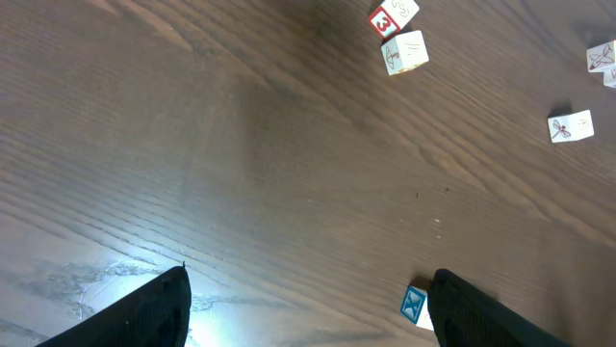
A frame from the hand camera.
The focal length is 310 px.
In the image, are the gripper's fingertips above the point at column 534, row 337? Yes.
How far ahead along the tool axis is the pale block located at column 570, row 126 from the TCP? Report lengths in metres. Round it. 0.27 metres.
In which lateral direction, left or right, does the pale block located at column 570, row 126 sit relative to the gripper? Right.
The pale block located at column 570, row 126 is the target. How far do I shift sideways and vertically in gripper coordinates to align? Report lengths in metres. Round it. Right: 0.30 metres and down: 0.03 metres.
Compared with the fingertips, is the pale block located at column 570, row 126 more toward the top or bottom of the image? Top.
